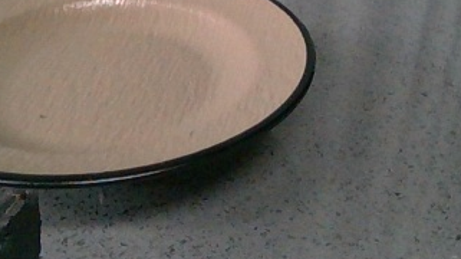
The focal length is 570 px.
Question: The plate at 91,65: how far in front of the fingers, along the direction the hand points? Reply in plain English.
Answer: The plate at 91,65 lies ahead of the gripper tips, along the gripper axis, by 22.3 cm.

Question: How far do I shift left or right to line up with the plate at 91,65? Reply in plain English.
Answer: The lateral shift required before the jaws line up with the plate at 91,65 is 8.1 cm to the left.

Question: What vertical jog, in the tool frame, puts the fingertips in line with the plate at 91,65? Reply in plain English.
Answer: The gripper's vertical error to the plate at 91,65, expressed in its own frame, is 9.3 cm down.

